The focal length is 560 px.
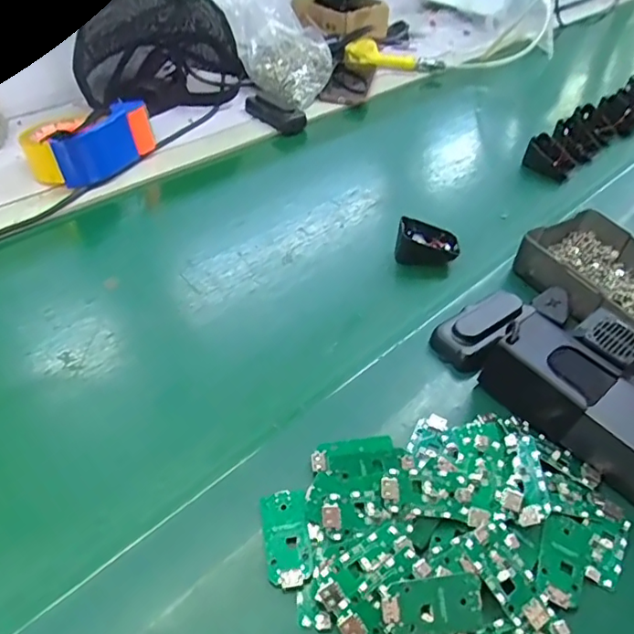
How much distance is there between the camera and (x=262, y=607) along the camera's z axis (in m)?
0.34

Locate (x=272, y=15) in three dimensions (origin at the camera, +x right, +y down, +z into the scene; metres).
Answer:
(-0.075, -0.512, 0.942)

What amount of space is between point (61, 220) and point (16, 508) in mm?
337

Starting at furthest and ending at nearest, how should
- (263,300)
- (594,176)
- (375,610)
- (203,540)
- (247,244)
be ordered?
(594,176)
(247,244)
(263,300)
(203,540)
(375,610)

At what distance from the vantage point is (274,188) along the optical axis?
78.5 cm

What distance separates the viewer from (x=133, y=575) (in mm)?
342

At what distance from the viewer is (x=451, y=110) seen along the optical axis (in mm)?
1118

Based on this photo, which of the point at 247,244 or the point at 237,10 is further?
the point at 237,10

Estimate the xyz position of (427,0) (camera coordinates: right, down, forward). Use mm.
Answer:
(268, -770, 1351)

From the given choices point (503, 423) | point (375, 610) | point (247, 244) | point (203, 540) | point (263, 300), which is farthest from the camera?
point (247, 244)

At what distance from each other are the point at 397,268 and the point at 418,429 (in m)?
0.21

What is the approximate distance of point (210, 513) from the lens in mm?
381

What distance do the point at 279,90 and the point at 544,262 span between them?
0.54 metres

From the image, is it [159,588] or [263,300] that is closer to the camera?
[159,588]

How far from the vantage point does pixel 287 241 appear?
627 mm

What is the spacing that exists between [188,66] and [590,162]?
0.66m

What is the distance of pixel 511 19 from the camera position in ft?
3.83

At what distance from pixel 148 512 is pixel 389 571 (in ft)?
1.34

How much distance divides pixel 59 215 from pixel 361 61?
65.9 centimetres

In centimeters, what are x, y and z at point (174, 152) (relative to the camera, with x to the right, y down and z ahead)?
(-21.3, -24.7, 83.2)

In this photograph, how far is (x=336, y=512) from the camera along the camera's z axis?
36.3 centimetres

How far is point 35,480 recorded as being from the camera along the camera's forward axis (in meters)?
0.65

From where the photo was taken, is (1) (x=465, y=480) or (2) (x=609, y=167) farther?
(2) (x=609, y=167)
